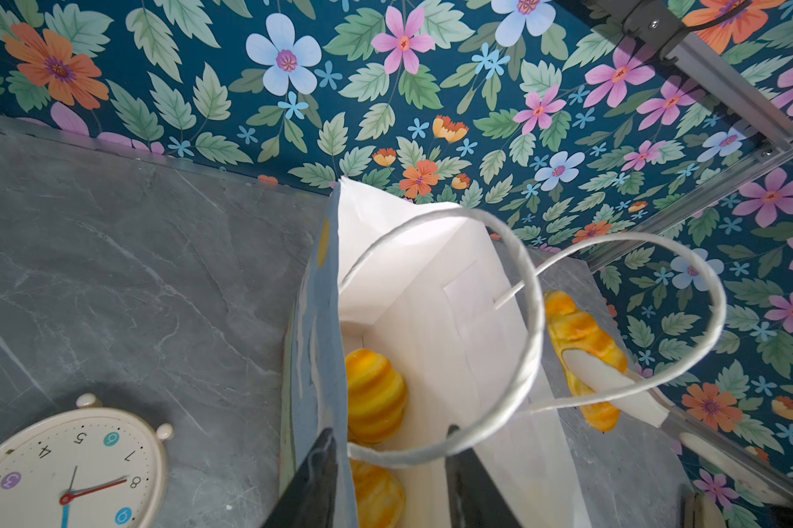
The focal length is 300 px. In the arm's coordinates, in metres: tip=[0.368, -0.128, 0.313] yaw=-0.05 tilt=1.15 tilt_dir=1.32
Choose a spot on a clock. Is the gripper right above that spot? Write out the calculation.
Clock: pixel (73, 478)
Spot straight below the gripper: (367, 455)
Error right in the image ≈ -0.156 m
Error up in the image ≈ 0.005 m, after correcting for the viewing angle (in raw pixels, the point is below the landing spot)
Image right, in the arm's axes = (cos(yaw), sin(yaw)) = (cos(-0.05), sin(-0.05)) = (0.999, -0.050)
Image up, in the arm's axes = (-sin(yaw), cos(yaw)) = (0.050, 0.999)
Move = error right × image right + error up × image up = -0.156 × (0.999, -0.050) + 0.005 × (0.050, 0.999) = (-0.156, 0.013) m
New position = tip + move = (0.368, -0.128) + (-0.156, 0.013) = (0.212, -0.115) m
Length of the move = √((-0.156)² + 0.013²) = 0.157 m
Lined up (within 0.02 m)? 0.157 ≥ 0.02, so no
